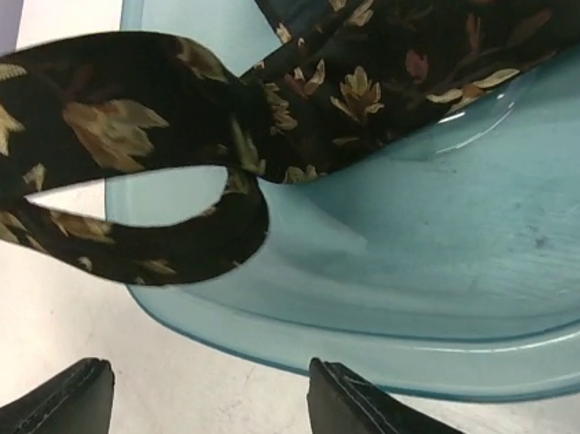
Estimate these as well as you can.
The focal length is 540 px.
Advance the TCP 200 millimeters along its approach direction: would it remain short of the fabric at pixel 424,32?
no
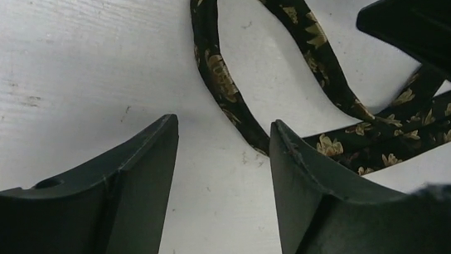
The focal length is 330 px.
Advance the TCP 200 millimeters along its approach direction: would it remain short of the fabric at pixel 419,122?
no
